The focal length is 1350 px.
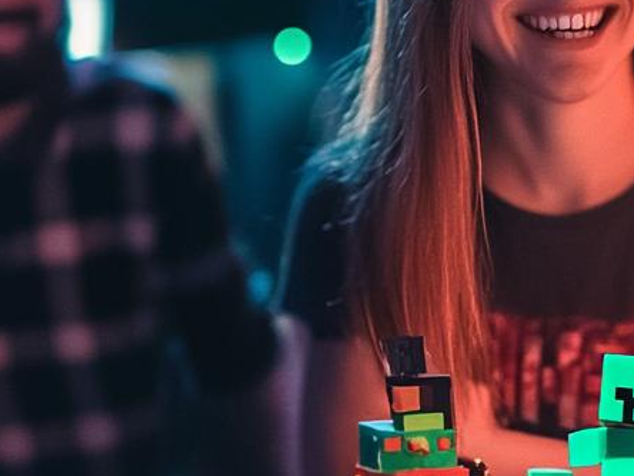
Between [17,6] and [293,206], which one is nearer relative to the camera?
[293,206]

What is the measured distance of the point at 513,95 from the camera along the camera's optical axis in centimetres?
126

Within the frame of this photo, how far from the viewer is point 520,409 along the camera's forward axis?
4.21ft

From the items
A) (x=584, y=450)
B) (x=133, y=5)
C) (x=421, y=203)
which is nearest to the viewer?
(x=584, y=450)

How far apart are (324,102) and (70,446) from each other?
89cm

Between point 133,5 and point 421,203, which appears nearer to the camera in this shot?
point 421,203

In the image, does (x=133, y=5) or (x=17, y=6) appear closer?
(x=17, y=6)

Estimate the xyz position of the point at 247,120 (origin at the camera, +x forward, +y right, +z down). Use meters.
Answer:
(4.46, -0.22, -0.38)

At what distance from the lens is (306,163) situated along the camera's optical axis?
141cm

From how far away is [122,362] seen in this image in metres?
2.16

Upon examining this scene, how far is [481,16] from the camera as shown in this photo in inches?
46.7

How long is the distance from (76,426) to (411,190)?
40.7 inches

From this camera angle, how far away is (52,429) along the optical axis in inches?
83.0

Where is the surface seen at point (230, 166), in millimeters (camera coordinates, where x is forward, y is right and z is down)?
(4245, -259, -220)

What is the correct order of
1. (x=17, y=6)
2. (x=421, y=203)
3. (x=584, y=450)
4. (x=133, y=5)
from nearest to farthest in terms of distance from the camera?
(x=584, y=450), (x=421, y=203), (x=17, y=6), (x=133, y=5)

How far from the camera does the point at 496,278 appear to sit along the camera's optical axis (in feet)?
4.24

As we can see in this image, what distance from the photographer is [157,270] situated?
7.14 ft

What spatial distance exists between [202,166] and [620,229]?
1028mm

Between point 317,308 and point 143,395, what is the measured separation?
3.10 ft

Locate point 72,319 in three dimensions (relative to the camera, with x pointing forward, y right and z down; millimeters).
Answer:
(2136, -370, 125)

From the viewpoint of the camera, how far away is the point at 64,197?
2156mm

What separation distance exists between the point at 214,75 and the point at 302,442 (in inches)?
129

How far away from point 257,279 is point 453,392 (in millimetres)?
1430
